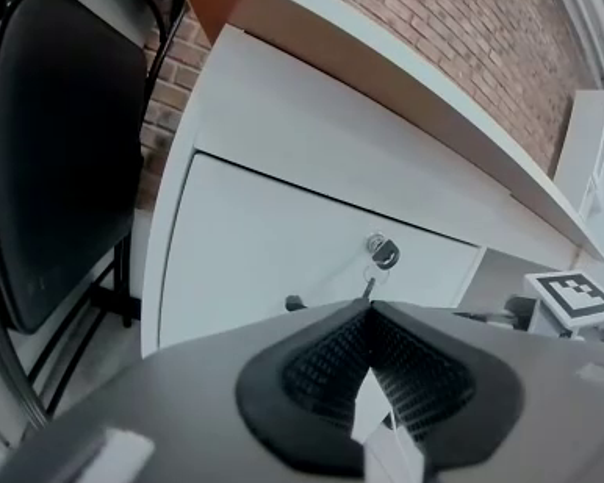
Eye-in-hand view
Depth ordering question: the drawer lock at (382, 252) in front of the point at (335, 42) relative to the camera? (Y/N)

N

